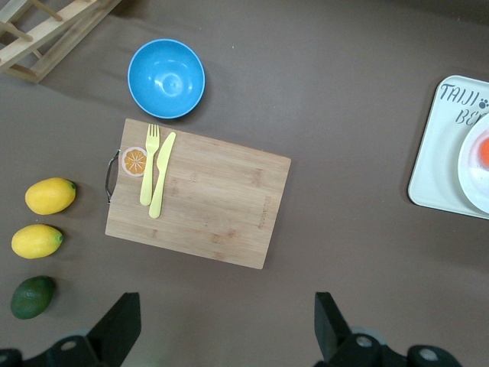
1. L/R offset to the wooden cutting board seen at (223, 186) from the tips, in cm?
Best guess: 3.7 cm left.
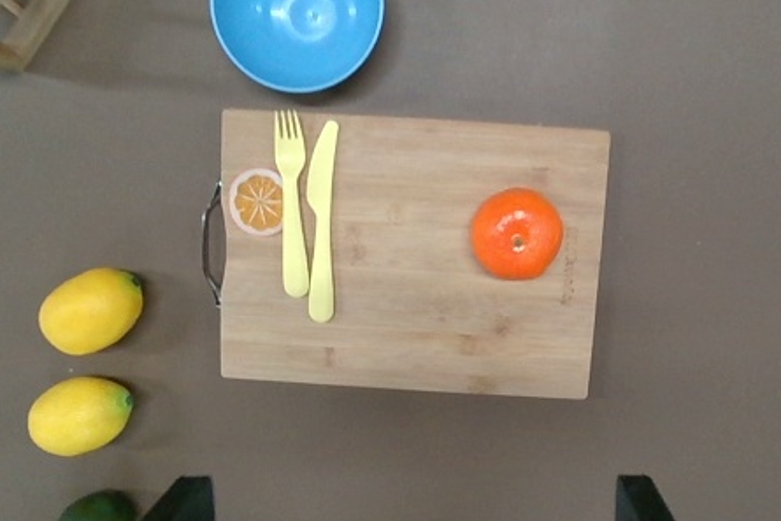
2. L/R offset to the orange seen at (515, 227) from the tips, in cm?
Best guess: 5.2 cm right.
